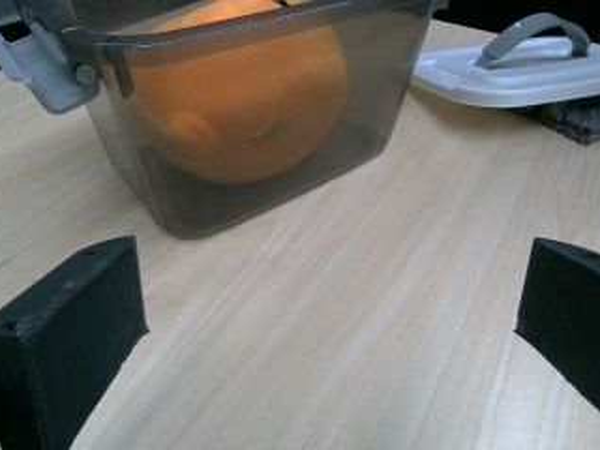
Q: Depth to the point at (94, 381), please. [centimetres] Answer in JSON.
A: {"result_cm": 7.3}
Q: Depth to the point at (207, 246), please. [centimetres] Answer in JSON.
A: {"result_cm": 25.0}
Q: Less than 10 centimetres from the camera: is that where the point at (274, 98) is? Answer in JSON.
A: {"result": false}
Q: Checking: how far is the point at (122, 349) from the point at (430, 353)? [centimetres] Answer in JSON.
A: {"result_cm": 16.3}
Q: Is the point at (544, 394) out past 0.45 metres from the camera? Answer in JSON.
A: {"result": false}
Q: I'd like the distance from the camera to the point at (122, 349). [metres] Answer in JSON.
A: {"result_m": 0.083}
